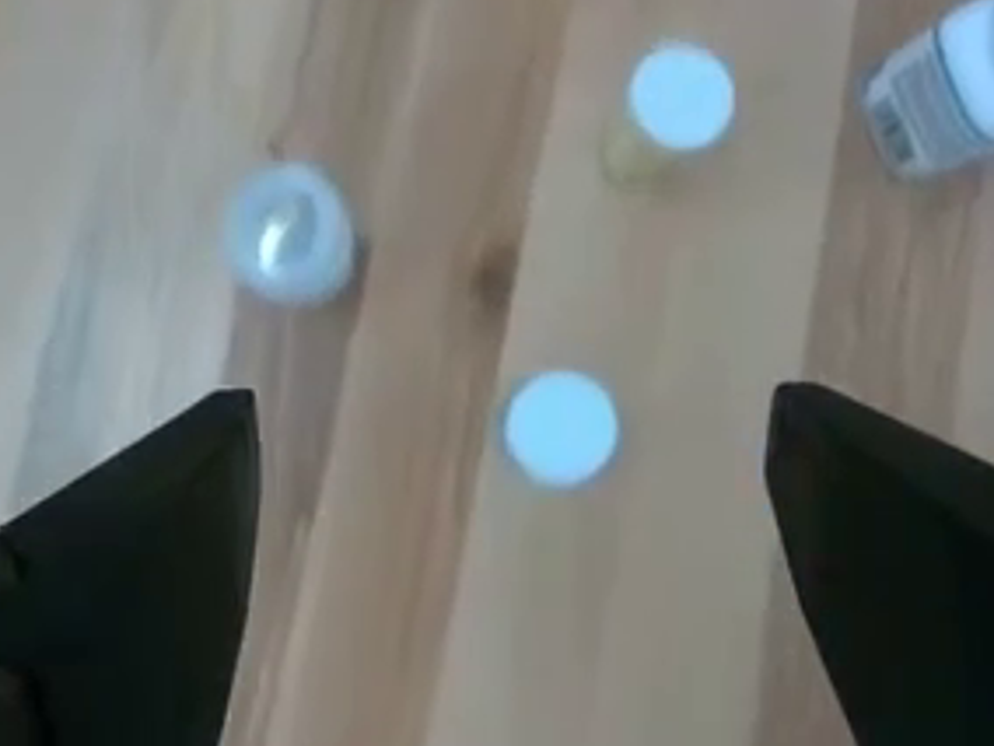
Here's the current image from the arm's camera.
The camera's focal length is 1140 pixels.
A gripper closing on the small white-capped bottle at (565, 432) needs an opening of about 2.8 cm.
